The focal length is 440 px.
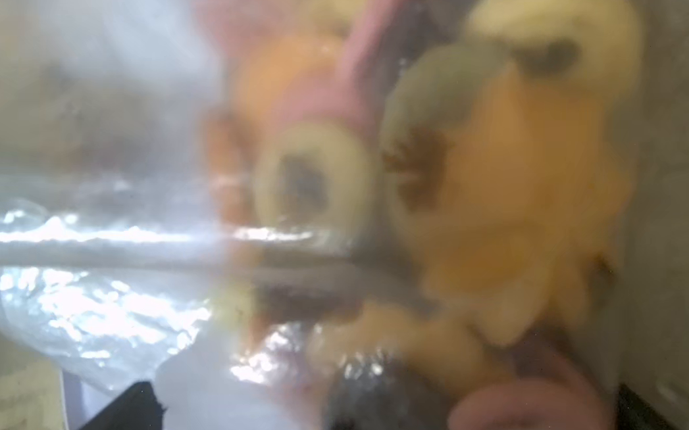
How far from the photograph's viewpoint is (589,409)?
0.253 feet

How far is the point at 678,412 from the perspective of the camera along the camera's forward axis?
90 millimetres

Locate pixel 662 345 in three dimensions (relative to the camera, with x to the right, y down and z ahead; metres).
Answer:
(0.065, 0.025, 0.090)

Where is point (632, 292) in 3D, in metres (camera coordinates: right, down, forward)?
(0.061, 0.015, 0.092)

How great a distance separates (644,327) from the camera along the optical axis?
9.2 cm

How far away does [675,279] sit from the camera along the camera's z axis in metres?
0.087

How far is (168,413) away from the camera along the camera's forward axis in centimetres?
14.4

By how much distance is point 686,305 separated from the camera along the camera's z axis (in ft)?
0.283

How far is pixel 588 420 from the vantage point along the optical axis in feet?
0.250

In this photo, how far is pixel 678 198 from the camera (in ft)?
0.275

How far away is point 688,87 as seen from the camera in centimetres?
7.9
